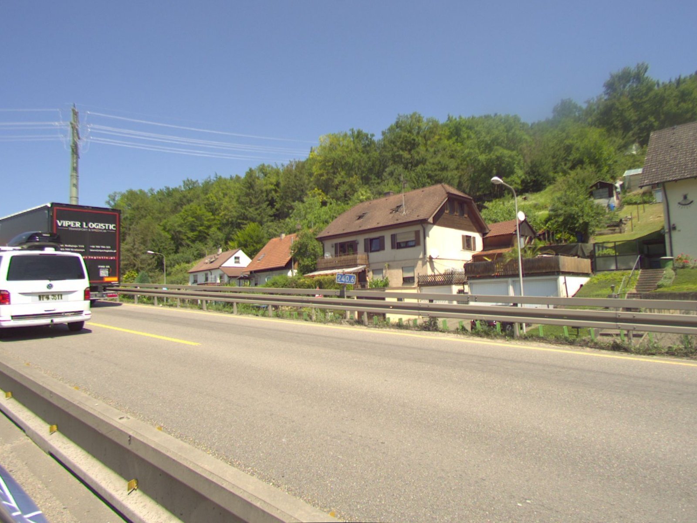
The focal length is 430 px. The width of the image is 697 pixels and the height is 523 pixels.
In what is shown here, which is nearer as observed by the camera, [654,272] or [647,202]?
[654,272]

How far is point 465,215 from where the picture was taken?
38.3m

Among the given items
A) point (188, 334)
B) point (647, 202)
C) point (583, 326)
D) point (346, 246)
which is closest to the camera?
point (583, 326)

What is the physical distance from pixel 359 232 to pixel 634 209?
30.5 metres

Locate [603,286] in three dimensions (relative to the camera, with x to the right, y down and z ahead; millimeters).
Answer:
(15840, 1485, 27250)

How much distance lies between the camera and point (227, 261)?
64.0 meters

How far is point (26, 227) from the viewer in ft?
59.9

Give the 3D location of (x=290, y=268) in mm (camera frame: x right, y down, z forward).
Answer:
(-6463, 759, 48727)

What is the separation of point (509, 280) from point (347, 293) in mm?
12244

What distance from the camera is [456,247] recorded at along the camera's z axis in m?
36.9

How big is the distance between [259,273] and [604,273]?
3714 centimetres

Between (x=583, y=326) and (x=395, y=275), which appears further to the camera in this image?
(x=395, y=275)

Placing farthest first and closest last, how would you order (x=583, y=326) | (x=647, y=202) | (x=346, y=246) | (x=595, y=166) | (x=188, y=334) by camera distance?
(x=595, y=166) > (x=647, y=202) > (x=346, y=246) > (x=188, y=334) > (x=583, y=326)

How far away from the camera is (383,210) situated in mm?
39808

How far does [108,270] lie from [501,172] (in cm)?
6779

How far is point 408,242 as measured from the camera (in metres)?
35.0

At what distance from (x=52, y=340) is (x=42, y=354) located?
1.76 m

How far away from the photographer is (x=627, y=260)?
28.8 m

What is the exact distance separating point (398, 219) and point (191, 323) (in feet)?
84.0

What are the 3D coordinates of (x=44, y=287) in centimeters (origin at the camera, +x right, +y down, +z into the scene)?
(-582, 49, 823)

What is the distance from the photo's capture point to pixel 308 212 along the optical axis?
209 ft

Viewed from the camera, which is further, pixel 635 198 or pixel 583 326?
pixel 635 198

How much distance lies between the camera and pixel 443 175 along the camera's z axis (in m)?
69.0
